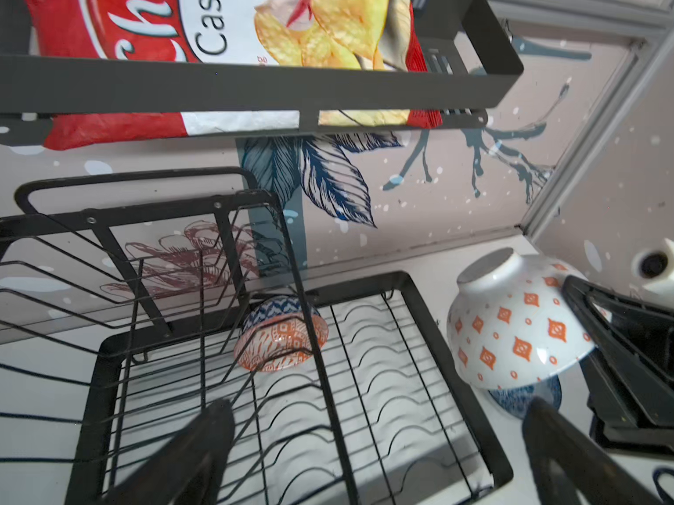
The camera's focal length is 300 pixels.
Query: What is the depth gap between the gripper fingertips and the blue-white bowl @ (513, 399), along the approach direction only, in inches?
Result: approximately 9.1 in
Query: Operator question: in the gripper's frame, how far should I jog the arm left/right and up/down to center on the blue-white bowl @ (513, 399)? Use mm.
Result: 208 mm to the right and 303 mm down
